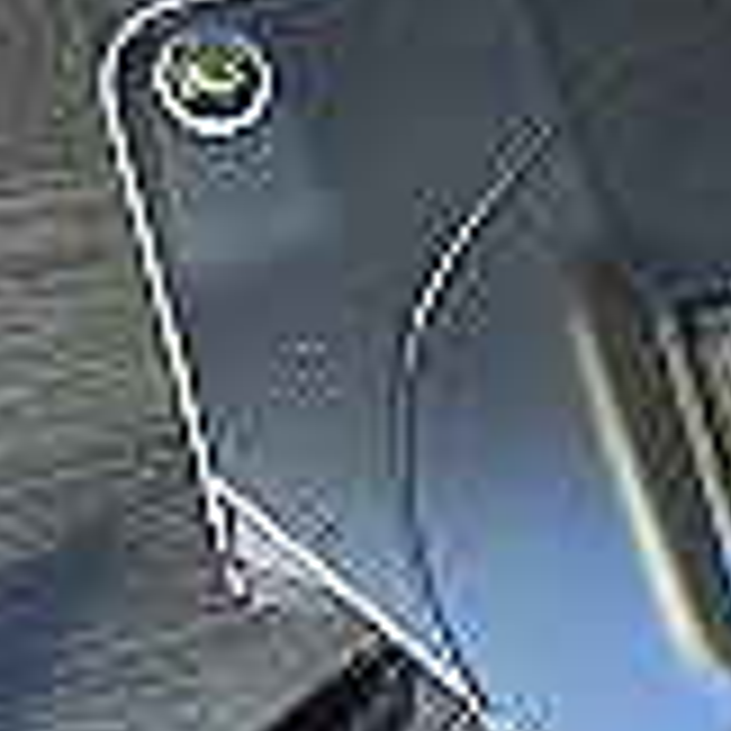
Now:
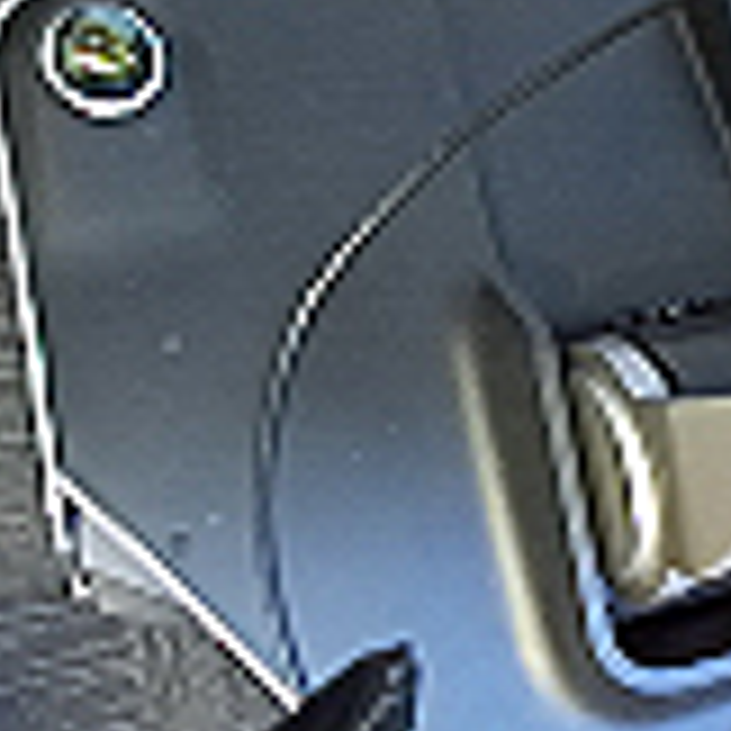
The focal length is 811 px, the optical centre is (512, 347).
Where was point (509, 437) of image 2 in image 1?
[637, 411]
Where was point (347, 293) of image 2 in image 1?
[464, 282]
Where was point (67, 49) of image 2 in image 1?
[181, 75]
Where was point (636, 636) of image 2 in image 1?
out of view
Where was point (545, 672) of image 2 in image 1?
[693, 641]
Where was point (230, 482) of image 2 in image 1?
[370, 475]
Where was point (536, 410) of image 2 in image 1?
[664, 383]
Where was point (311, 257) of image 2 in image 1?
[427, 251]
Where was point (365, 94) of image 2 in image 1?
[461, 86]
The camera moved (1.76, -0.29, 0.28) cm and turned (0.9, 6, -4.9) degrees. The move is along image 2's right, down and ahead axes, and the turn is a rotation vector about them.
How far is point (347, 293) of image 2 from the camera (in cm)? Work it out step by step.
In image 1: (464, 282)
Lens distortion: small
Without the rotation = (464, 282) rotated by (-0.9, -6, 4.9) degrees = (383, 287)
Parallax in x = 383 - 347 = 36 px
Pixels from centre = 383 - 512 = -129 px
Depth = (focal length × move right - pixels from centre × move ahead) / parallax = (811 × 1.76 - (-129) × 0.28) / 36 = (1427.36 - (-36.12)) / 36 = 1463.48 / 36 = 40.7 cm
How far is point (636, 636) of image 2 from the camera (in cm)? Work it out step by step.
In image 1: out of view, so can't triangulate
Estimated depth ≈ 42.8 cm
